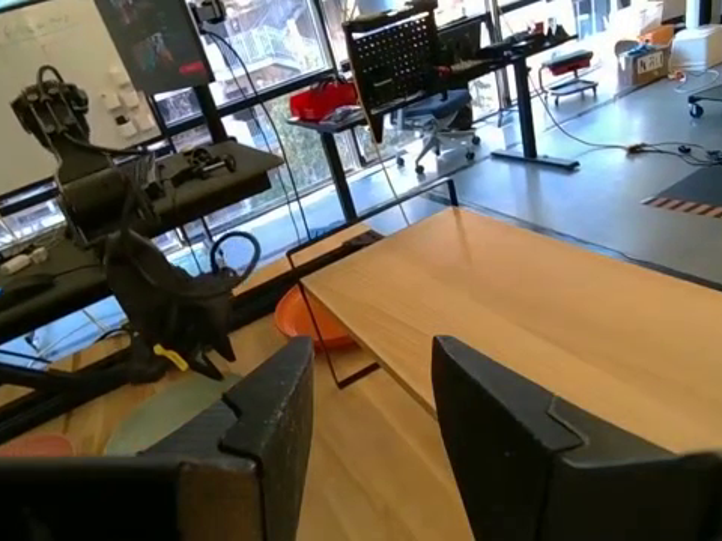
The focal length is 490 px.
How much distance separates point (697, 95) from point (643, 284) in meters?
4.020

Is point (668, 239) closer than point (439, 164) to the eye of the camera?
Yes

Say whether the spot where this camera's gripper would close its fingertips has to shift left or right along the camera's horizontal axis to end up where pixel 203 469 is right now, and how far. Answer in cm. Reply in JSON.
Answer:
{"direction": "left", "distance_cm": 1.6}

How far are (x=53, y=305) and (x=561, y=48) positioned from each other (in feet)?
14.984

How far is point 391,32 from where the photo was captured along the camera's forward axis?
8.364ft

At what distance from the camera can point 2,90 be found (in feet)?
8.642

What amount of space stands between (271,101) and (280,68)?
0.785 ft

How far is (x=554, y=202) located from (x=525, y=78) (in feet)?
2.894

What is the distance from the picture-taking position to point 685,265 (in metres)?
2.113

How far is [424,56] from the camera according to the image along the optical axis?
8.831 feet

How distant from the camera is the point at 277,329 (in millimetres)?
721

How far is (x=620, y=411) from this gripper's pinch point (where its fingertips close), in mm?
214

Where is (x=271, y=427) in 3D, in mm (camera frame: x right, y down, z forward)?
(-12, 21, 64)

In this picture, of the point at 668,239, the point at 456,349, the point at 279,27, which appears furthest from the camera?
the point at 279,27

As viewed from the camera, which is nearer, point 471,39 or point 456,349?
point 456,349

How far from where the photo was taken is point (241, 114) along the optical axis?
133.50 inches

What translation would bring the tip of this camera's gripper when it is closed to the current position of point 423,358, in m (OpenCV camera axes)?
(0.039, 0.043, 0.237)

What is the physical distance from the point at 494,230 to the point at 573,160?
3.209 m

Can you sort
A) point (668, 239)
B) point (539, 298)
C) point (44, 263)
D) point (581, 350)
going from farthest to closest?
point (668, 239)
point (44, 263)
point (539, 298)
point (581, 350)

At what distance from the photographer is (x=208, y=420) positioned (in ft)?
0.215

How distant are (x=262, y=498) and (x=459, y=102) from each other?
3789mm

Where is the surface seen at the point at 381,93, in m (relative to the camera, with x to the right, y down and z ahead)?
(0.105, -0.948, 2.627)

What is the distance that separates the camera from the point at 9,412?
26.28 inches

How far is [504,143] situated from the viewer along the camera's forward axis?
3864 mm

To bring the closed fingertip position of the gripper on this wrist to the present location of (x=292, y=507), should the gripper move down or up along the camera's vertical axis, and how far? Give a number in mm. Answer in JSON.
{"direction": "down", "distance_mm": 18}

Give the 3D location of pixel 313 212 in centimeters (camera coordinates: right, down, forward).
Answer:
(-34.6, -41.5, 349.7)
